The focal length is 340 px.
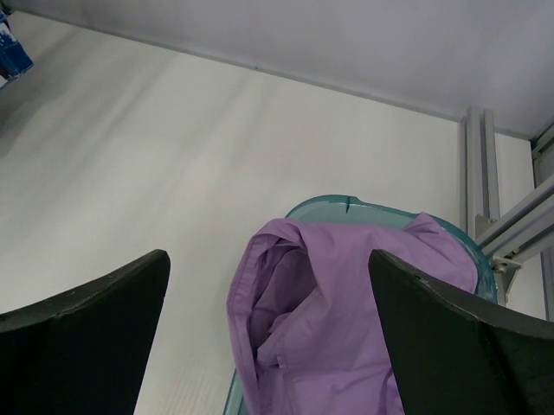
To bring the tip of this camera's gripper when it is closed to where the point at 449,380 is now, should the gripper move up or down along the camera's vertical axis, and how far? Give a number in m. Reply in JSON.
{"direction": "down", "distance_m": 0.022}

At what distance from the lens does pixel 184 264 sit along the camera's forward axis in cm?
45.8

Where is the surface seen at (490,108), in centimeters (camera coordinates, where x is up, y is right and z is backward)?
(18.7, 39.0, -61.4)

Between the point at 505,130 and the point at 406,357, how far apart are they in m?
0.677

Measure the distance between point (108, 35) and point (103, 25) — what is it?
43 mm

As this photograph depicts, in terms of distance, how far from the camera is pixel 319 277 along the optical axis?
0.261 metres

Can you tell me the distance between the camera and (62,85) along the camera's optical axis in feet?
2.073

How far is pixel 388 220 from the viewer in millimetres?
426

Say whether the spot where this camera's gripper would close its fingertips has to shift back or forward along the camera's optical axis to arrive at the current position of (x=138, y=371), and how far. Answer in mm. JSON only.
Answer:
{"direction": "back", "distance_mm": 33}

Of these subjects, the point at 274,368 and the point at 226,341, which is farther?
the point at 226,341

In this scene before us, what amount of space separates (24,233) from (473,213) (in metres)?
0.635

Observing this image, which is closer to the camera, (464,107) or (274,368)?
(274,368)

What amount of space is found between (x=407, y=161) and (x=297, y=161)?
7.32 inches

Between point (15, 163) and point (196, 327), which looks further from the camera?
point (15, 163)

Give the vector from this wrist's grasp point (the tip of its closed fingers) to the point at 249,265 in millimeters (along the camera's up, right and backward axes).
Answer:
(-27, -20, -142)

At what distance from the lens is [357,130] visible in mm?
601

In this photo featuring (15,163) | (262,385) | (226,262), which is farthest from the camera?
(15,163)

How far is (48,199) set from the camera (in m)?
0.502

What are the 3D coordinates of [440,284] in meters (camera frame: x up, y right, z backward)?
(-0.022, 0.049, -0.102)

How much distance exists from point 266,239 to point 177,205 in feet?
0.875

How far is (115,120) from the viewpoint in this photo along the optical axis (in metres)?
0.591

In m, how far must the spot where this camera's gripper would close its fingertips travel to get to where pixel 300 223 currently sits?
0.127

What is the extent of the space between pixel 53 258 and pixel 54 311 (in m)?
0.451

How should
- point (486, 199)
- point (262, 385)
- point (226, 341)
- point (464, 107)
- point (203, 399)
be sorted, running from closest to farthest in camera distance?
point (262, 385) → point (203, 399) → point (226, 341) → point (486, 199) → point (464, 107)

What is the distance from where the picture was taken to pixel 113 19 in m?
0.717

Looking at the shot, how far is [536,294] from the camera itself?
0.455 meters

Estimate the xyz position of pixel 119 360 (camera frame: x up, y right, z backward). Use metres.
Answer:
(-0.045, -0.047, -0.101)
